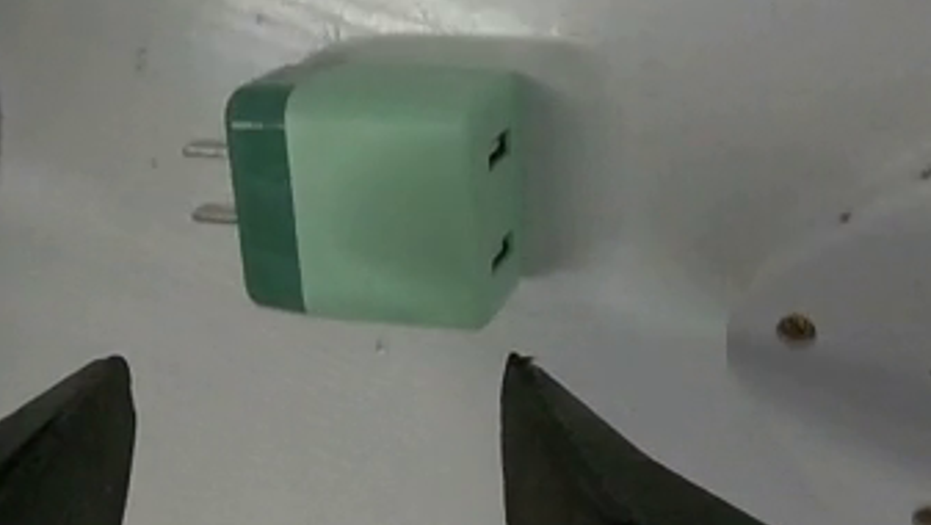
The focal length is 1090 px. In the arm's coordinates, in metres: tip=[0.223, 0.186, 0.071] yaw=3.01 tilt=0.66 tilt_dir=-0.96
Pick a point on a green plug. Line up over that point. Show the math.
Green plug: at (374, 167)
Going straight down, the gripper lands at: (423, 286)
Error right in the picture ~ -0.009 m
Error up in the picture ~ 0.020 m
Picture right, in the arm's axes = (cos(yaw), sin(yaw)) = (cos(3.01), sin(3.01)) = (-0.991, 0.131)
Picture up, in the arm's axes = (-sin(yaw), cos(yaw)) = (-0.131, -0.991)
Move = error right * picture right + error up * picture up = -0.009 * (-0.991, 0.131) + 0.020 * (-0.131, -0.991) = (0.006, -0.021) m
Goal = tip + move = (0.223, 0.186) + (0.006, -0.021) = (0.229, 0.165) m
Distance to move = sqrt(0.006**2 + (-0.021)**2) = 0.022 m
Already lined up (within 0.02 m)? 0.022 >= 0.02, so no
